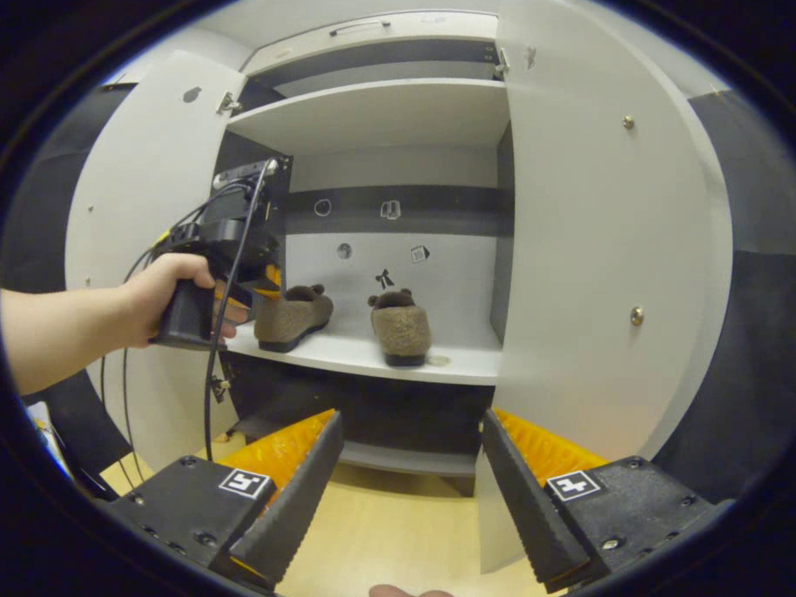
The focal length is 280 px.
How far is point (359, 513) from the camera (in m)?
0.352
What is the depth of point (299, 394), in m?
0.560
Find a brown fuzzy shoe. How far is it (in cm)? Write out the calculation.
Pixel: (401, 325)
Edge pixels: (377, 335), (428, 322)
Size in pixels = sqrt((428 - 377)^2 + (335 - 322)^2) = 53 px
Physical size ≈ 6.7 cm
Distance = focal length * physical size / size in pixels = 280 * 6.7 / 53 = 35.4 cm
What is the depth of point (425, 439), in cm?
44.5
